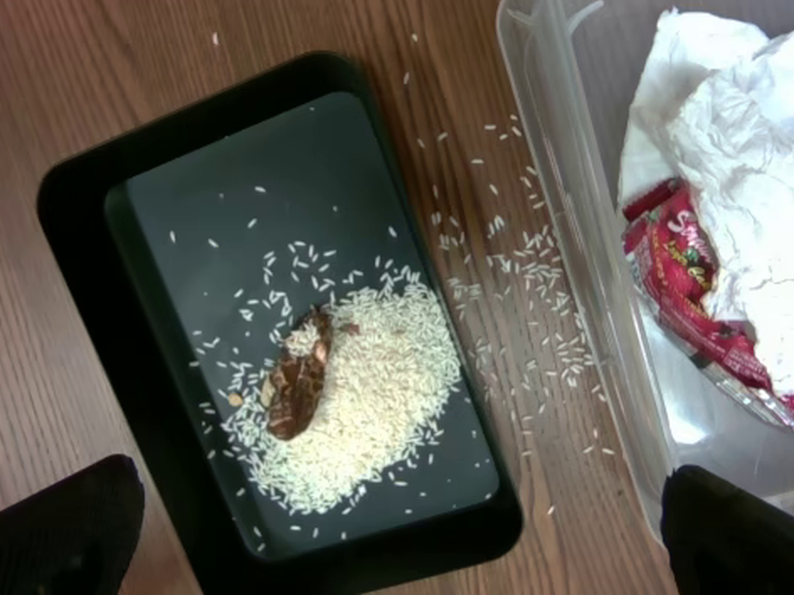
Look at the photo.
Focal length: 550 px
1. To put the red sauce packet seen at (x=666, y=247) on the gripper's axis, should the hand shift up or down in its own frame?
In the gripper's frame, pointing straight at the red sauce packet seen at (x=666, y=247) requires the gripper to move down.
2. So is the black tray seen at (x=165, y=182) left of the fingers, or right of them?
From the hand's current position, the black tray seen at (x=165, y=182) is to the left.
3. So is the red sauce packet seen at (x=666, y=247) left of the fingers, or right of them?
From the hand's current position, the red sauce packet seen at (x=666, y=247) is to the right.
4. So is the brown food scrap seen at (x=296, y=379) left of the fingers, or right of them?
From the hand's current position, the brown food scrap seen at (x=296, y=379) is to the left.
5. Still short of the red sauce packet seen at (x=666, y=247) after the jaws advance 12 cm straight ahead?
Yes
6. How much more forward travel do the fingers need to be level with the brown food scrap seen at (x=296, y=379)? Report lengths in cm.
The forward offset of the brown food scrap seen at (x=296, y=379) from the gripper's fingertips along the approach axis is 17.3 cm.
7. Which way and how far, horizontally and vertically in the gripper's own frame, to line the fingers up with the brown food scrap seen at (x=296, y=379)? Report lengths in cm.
The sideways and vertical offset from the gripper's axis to the brown food scrap seen at (x=296, y=379) is 5.9 cm to the left and 9.8 cm down.
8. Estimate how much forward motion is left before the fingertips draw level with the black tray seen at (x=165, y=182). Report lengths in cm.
To be level with the black tray seen at (x=165, y=182), the gripper must still advance 23.3 cm.
